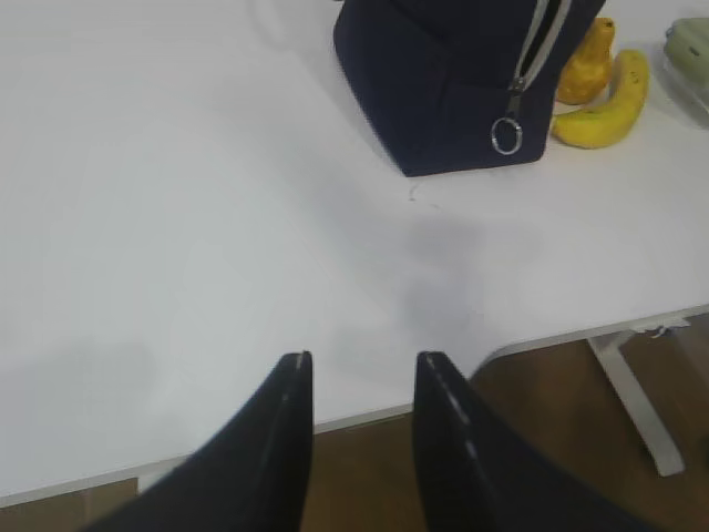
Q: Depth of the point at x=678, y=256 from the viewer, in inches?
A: 15 in
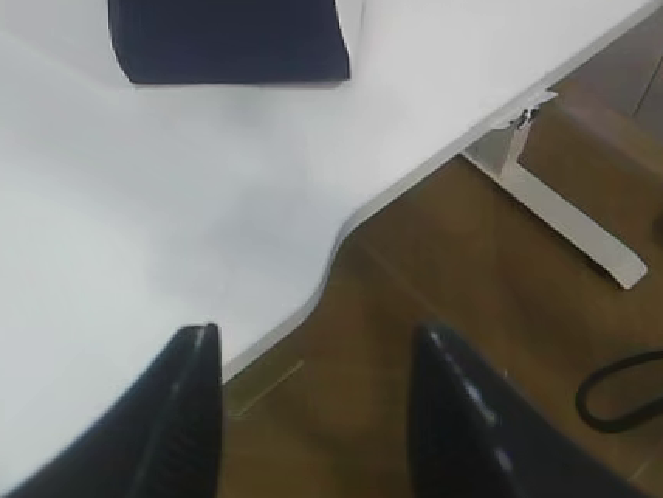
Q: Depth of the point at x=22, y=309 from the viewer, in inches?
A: 15 in
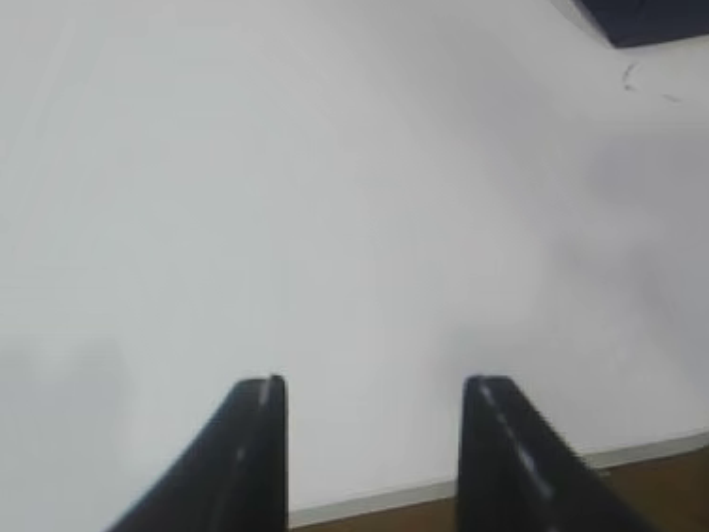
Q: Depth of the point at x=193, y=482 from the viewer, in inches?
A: 4 in
